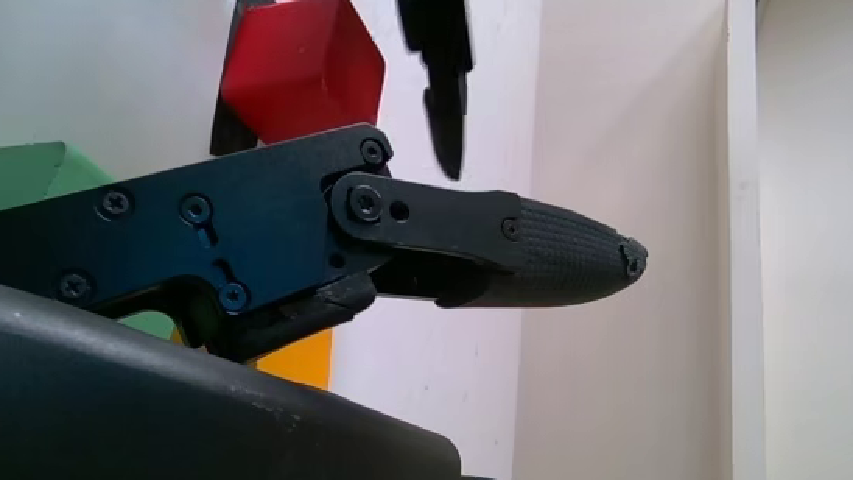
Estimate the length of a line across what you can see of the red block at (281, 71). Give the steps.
Actual size ≈ 6.7 cm
Endpoints: (221, 84), (379, 52)
Size in the image = √((379 - 221)² + (84 - 52)²) = 161 px
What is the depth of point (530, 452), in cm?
77.1
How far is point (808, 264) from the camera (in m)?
0.783
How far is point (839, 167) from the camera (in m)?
0.797
